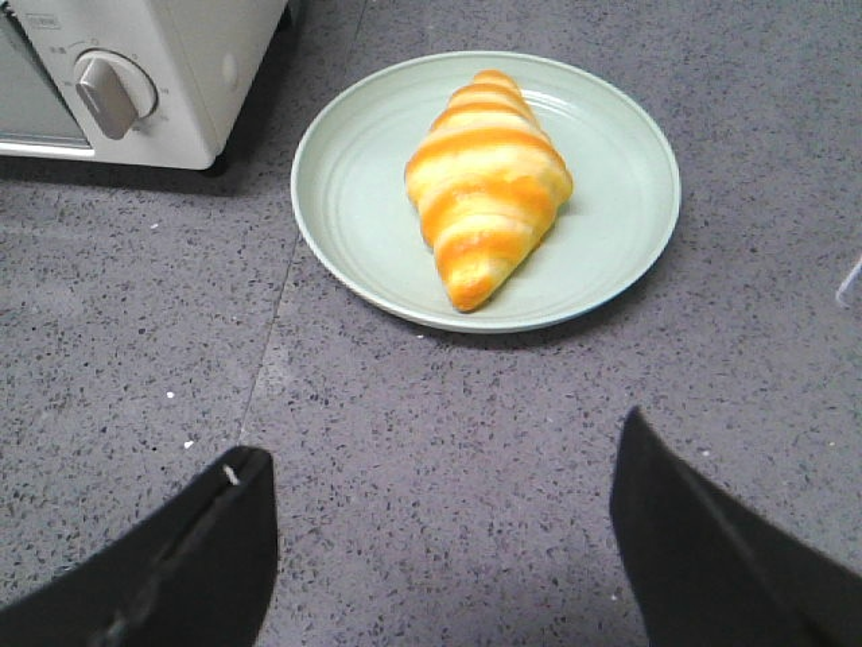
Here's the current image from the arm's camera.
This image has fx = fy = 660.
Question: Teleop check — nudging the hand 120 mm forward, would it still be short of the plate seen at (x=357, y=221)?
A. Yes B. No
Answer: A

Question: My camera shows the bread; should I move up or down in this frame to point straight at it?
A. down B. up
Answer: B

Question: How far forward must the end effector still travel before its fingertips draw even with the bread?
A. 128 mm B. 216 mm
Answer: B

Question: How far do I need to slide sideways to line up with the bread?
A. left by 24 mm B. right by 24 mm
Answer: B

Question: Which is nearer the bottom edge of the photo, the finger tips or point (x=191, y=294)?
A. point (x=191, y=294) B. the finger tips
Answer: B

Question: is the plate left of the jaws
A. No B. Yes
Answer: B

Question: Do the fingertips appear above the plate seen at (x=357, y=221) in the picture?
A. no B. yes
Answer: A

